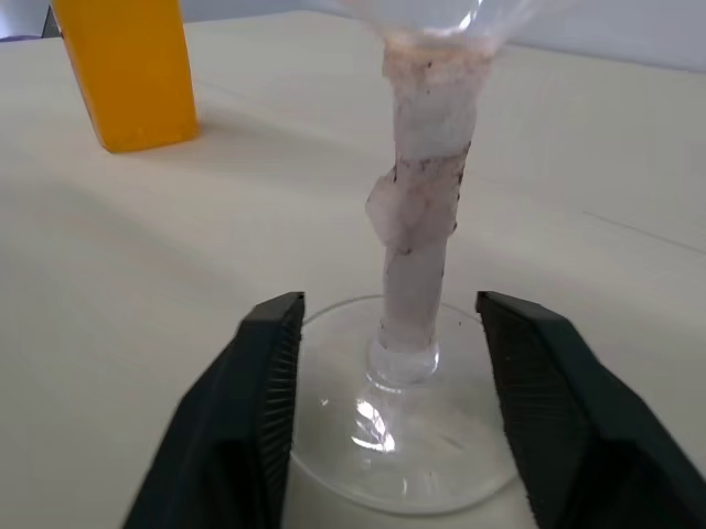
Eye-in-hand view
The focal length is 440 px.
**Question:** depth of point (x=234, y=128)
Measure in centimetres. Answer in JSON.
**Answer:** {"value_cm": 27.4}

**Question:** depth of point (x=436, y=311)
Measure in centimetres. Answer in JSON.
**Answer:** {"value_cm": 9.1}

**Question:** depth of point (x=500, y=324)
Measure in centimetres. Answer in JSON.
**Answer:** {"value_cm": 9.0}

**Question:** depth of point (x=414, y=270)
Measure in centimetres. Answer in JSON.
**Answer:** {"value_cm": 8.2}

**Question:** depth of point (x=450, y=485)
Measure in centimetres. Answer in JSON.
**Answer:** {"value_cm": 8.6}

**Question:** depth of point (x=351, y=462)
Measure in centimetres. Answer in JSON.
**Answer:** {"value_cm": 9.1}

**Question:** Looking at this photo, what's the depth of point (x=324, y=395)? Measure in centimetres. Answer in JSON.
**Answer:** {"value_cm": 10.2}

